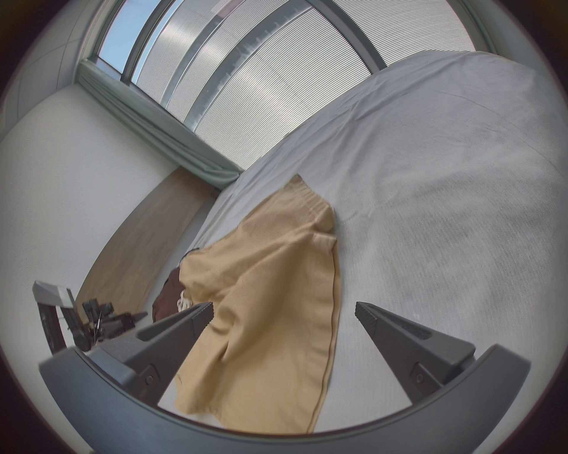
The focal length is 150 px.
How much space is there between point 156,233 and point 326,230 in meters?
1.151

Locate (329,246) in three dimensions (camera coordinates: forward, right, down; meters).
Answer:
(0.139, 0.044, 0.018)

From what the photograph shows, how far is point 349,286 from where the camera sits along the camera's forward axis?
125mm

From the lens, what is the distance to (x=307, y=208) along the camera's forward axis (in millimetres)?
221

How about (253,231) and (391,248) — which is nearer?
(391,248)

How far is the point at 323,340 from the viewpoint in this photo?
0.109 meters

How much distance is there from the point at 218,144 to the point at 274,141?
0.470m

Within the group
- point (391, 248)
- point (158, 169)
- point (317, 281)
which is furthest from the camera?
point (158, 169)

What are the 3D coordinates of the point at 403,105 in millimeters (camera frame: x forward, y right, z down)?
(215, 253, -255)

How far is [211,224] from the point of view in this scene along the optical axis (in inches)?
29.58

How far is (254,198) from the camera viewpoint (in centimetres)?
49.7

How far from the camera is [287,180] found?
0.387m

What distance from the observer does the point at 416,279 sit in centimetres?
8.6

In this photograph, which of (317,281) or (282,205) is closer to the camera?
(317,281)

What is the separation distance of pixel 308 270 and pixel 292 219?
0.105m

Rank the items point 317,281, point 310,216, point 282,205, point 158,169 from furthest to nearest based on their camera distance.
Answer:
point 158,169 > point 282,205 > point 310,216 > point 317,281

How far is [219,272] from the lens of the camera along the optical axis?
229 millimetres

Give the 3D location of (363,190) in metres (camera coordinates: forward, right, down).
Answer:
(0.178, 0.102, -0.047)

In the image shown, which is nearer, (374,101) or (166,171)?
(374,101)

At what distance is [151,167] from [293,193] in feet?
4.539

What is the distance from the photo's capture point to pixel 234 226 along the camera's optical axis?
1.543 feet

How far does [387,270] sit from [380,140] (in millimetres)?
223

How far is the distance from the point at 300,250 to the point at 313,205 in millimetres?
90
